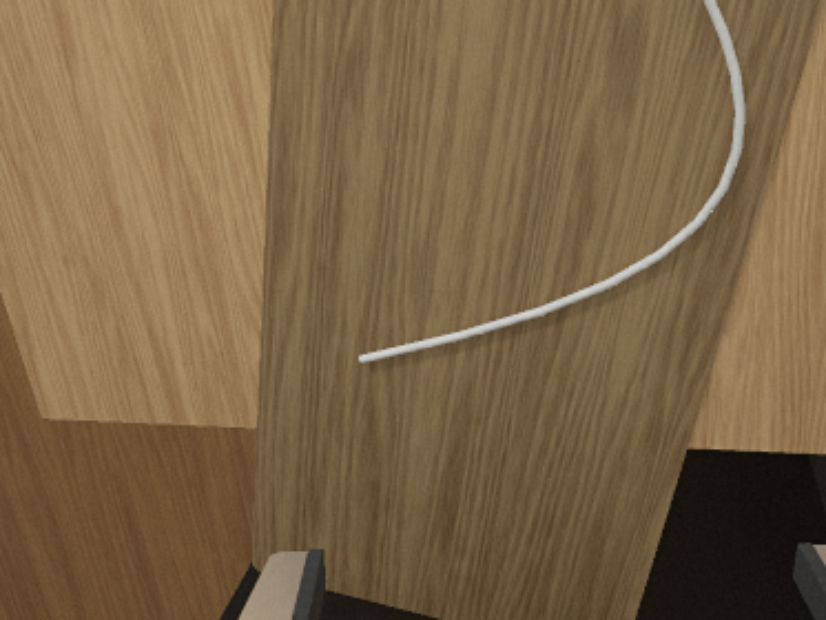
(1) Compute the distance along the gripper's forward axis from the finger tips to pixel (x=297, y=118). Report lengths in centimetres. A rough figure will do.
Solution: 32 centimetres
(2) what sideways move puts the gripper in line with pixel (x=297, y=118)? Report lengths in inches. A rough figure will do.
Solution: 4 inches to the left
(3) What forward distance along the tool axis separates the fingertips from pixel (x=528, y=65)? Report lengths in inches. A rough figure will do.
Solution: 11 inches
